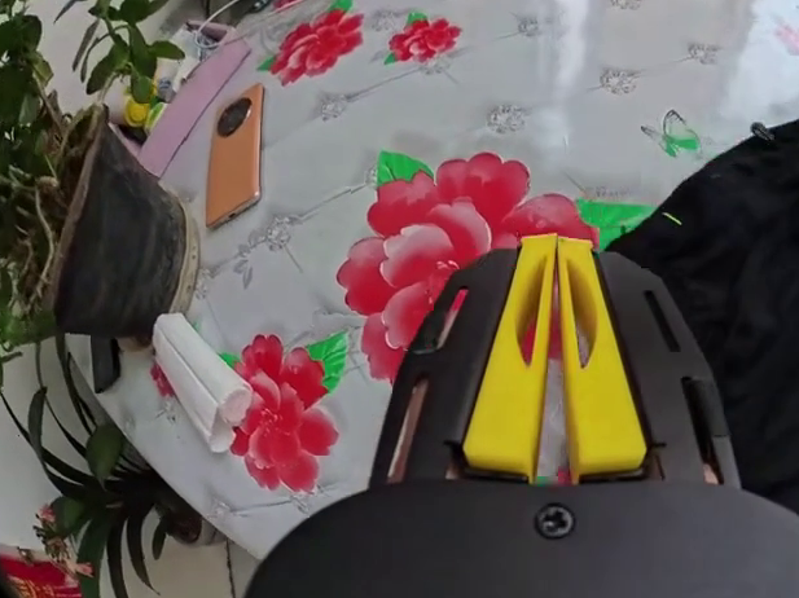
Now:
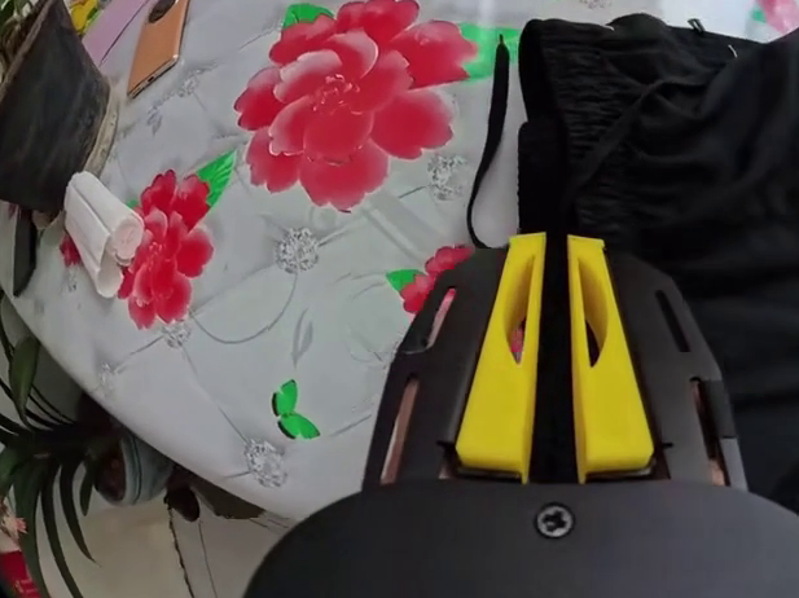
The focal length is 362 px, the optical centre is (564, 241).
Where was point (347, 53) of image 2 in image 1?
[457, 233]
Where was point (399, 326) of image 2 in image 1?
hidden
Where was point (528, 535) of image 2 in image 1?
on the gripper
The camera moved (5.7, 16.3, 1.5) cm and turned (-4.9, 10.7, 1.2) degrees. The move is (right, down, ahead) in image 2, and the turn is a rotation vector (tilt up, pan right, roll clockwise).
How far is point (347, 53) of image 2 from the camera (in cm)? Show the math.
Same point in image 1: (457, 233)
Lens distortion: too large to triangulate
Depth by eye: about 31.3 cm
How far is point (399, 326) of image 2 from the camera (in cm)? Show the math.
Same point in image 1: hidden, so can't triangulate
Depth by eye: about 25.8 cm
